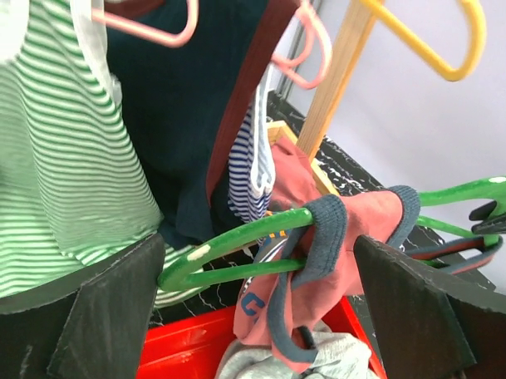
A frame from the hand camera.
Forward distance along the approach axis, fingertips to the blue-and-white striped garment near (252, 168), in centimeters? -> 12.8 centimeters
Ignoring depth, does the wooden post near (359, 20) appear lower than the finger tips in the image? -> No
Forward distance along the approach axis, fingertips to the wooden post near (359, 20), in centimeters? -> 40.9 centimeters
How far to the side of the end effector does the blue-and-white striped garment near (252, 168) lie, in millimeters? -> Left: 12 millimeters
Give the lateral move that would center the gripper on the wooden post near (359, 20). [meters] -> Right: 0.129 meters
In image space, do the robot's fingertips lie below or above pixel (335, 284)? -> Above
